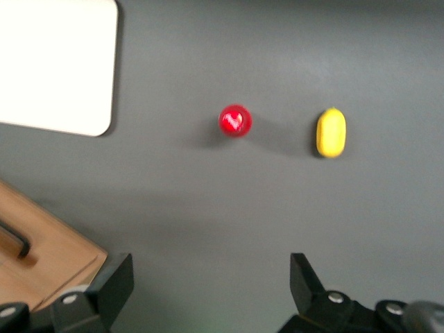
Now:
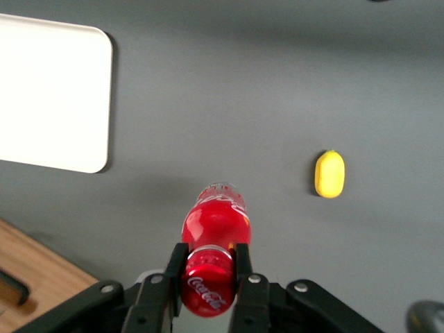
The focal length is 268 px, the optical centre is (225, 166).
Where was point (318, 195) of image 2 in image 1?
[319, 155]
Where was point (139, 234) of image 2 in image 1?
[140, 199]
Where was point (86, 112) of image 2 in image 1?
[91, 76]
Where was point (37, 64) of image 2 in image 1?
[45, 30]
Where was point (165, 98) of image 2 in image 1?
[167, 60]
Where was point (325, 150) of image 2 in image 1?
[326, 109]
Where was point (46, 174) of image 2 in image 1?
[51, 138]
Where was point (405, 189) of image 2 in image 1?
[410, 149]
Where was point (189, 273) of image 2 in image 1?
moved
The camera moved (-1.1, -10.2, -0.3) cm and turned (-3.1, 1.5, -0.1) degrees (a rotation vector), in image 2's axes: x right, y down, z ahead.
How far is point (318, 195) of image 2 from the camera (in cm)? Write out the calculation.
Match in image 1: (319, 155)
Lens distortion: small
Without the rotation = (319, 155) rotated by (3.1, -1.5, 0.1) degrees = (312, 141)
Disparity in y = 141 - 195 = -54 px
Pixels from centre = 141 - 166 = -25 px
Depth = (focal length * move down - pixels from centre * move ahead) / disparity = (268 * (-10.2) - (-25) * (-0.3)) / (-54) = (-2733.6 - 7.5) / (-54) = -2741.1 / (-54) = 50.8 cm
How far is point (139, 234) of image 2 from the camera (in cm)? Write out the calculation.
Match in image 1: (140, 199)
Lens distortion: small
Without the rotation = (140, 199) rotated by (3.1, -1.5, 0.1) degrees = (133, 184)
Disparity in y = 184 - 234 = -50 px
Pixels from centre = 184 - 166 = 18 px
Depth = (focal length * move down - pixels from centre * move ahead) / disparity = (268 * (-10.2) - 18 * (-0.3)) / (-50) = (-2733.6 - (-5.4)) / (-50) = -2728.2 / (-50) = 54.6 cm
